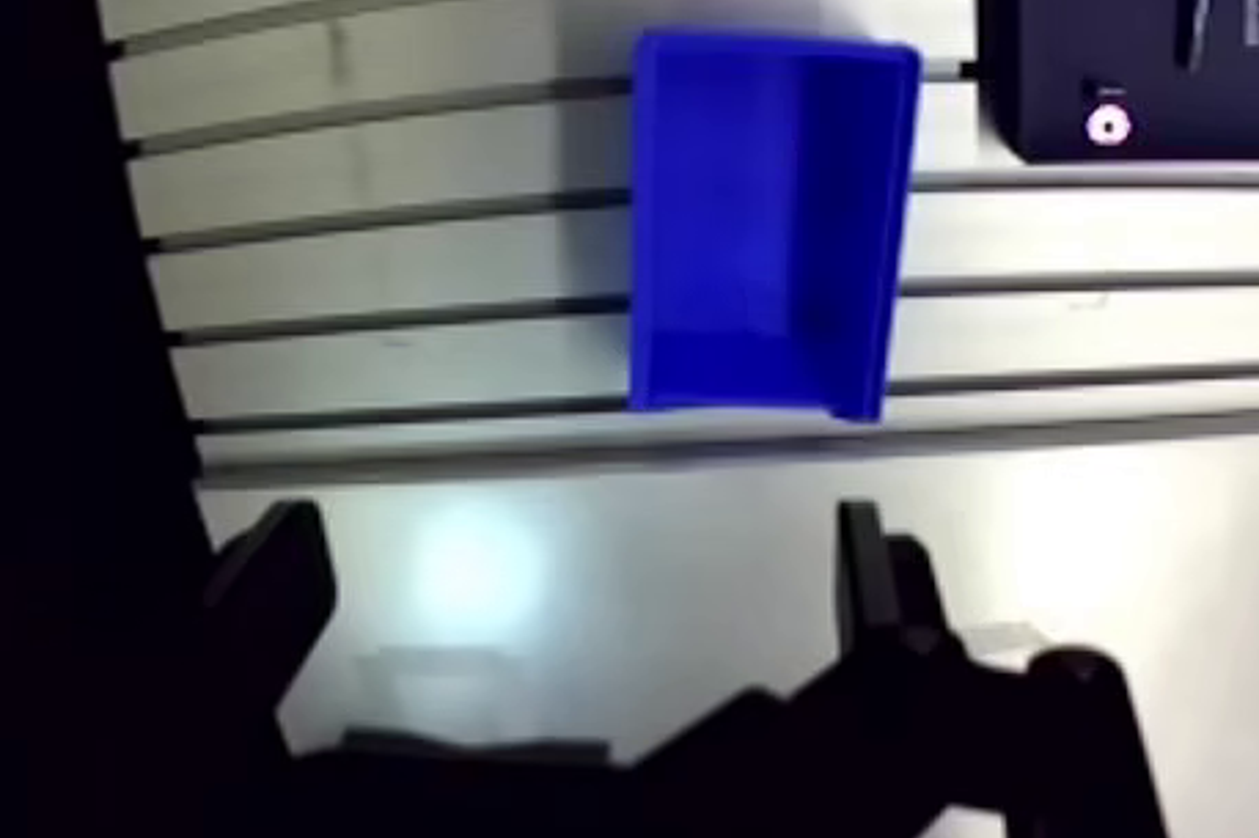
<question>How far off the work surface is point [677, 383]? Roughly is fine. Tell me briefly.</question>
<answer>Point [677, 383] is 3 centimetres above the work surface.</answer>
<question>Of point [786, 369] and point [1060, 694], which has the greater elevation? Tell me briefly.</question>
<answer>The one that's higher is point [1060, 694].</answer>
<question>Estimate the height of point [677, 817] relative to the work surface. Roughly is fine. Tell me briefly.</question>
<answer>Relative to the work surface, the height of point [677, 817] is 39 centimetres.</answer>
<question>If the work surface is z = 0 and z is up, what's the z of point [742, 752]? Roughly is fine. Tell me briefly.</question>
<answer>Relative to the work surface, the height of point [742, 752] is 38 centimetres.</answer>
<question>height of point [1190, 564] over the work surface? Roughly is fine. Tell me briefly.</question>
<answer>Relative to the work surface, the height of point [1190, 564] is 0 centimetres.</answer>
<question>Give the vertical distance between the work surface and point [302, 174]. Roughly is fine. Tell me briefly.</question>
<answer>Relative to the work surface, the height of point [302, 174] is 0 centimetres.</answer>
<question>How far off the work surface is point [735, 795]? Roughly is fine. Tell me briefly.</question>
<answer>Point [735, 795] is 38 centimetres above the work surface.</answer>
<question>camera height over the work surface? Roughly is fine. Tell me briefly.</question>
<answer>The lens's height over the work surface is 45 centimetres.</answer>
